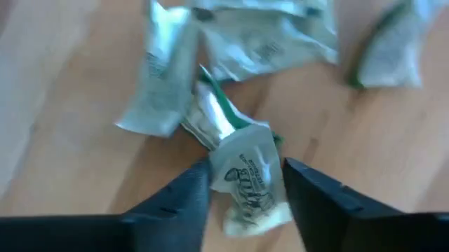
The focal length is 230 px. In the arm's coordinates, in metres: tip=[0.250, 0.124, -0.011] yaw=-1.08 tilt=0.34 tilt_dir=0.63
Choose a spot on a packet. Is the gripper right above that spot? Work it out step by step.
Packet: pixel (159, 104)
Spot straight below the gripper: (248, 165)
Offset right in the picture ≈ -0.040 m
Offset up in the picture ≈ 0.028 m
Picture right, in the arm's axes = (cos(yaw), sin(yaw)) = (cos(-1.08), sin(-1.08)) = (0.471, -0.882)
Picture up, in the arm's axes = (-sin(yaw), cos(yaw)) = (0.882, 0.471)
Move = offset right × picture right + offset up × picture up = -0.040 × (0.471, -0.882) + 0.028 × (0.882, 0.471) = (0.006, 0.048) m
New position = tip + move = (0.250, 0.124) + (0.006, 0.048) = (0.256, 0.172) m
Length of the move = √(0.006² + 0.048²) = 0.048 m
Lined up (within 0.02 m)? 0.048 ≥ 0.02, so no
